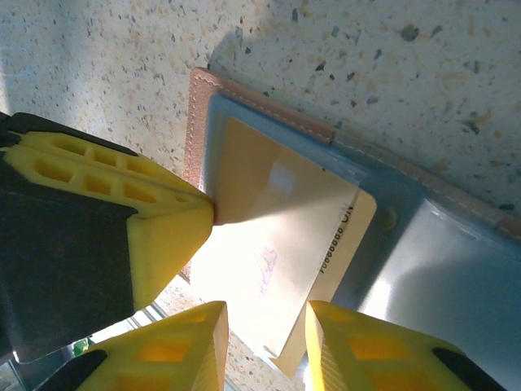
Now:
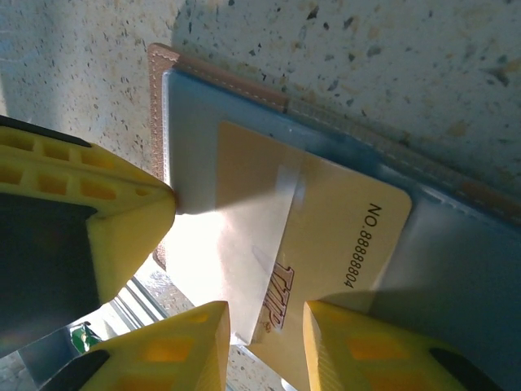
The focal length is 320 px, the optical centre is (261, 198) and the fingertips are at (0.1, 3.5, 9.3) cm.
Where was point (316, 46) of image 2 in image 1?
[323, 93]
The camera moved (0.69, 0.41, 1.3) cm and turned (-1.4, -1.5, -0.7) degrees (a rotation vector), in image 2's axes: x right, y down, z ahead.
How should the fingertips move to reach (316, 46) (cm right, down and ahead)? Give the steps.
Same point in image 1: (323, 93)
Lens distortion: small
With the camera's turn undone = (323, 93) rotated by (1.4, 1.5, 0.7) degrees = (334, 84)
Disparity in y = 84 - 46 = 38 px
Pixels from centre = 84 - 198 = -114 px
Depth = (focal length * move down - pixels from centre * move ahead) / disparity = (320 * 0.41 - (-114) * 1.3) / 38 = (131.2 - (-148.2)) / 38 = 279.4 / 38 = 7.4 cm
Right of the camera = (x - centre x) * depth / focal length = (316 - 261) * 7.4 / 320 = 1.3 cm
Down from the camera = (y - centre y) * depth / focal length = (46 - 198) * 7.4 / 320 = -3.5 cm
From the fingertips = (right, down, depth) - fingertips = (1.3, -3.5, 7.4) - (0.1, 3.5, 9.3) = (1.2, -7.0, -1.9) cm
Between the fingers? no
